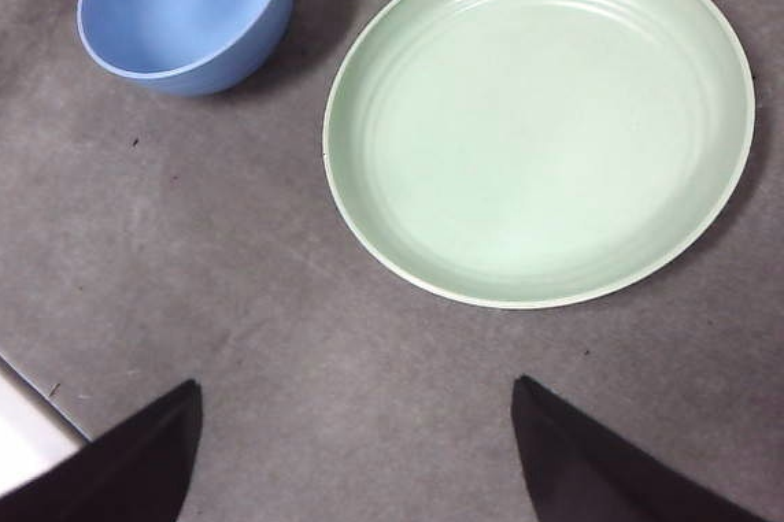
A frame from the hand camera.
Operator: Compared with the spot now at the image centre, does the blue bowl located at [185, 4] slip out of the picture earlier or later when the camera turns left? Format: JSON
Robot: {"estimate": "later"}
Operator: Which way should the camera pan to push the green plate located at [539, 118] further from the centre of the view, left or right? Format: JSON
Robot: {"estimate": "left"}
